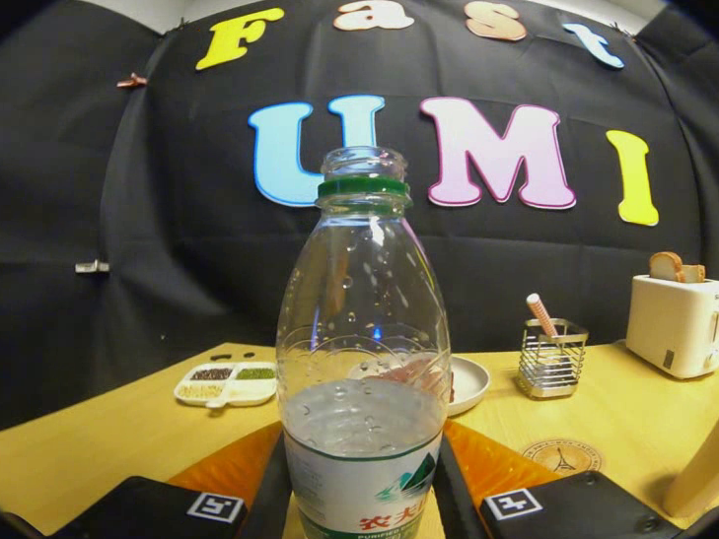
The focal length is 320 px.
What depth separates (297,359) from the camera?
0.097m

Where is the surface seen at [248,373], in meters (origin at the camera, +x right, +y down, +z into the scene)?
(-0.165, 0.174, 0.433)

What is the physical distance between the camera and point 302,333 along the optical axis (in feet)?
0.318

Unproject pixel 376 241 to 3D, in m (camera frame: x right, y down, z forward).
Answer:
(0.005, -0.010, 0.101)

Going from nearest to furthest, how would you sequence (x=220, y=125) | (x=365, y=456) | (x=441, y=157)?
(x=365, y=456) < (x=441, y=157) < (x=220, y=125)

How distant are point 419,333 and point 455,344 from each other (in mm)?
586

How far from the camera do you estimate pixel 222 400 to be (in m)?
0.359

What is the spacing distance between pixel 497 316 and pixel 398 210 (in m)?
0.592

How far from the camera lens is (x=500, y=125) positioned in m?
0.609

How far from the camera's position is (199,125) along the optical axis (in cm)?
70.8

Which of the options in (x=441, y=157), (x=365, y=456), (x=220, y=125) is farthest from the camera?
(x=220, y=125)

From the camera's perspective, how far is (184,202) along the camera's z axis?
2.331 ft

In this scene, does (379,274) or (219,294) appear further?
(219,294)

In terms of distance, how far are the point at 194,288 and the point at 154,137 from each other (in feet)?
1.757

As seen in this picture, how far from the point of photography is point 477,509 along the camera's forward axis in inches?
2.43

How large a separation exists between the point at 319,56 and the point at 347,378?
0.905 metres

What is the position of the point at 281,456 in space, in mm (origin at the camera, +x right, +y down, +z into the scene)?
(-31, 82, 103)

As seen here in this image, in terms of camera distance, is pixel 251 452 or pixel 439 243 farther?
pixel 439 243

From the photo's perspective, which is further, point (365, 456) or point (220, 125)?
point (220, 125)

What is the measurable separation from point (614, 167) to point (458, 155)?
1.381 ft

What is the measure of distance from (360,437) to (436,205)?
0.602 meters

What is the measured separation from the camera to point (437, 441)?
0.097 metres

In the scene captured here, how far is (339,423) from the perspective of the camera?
0.088 metres
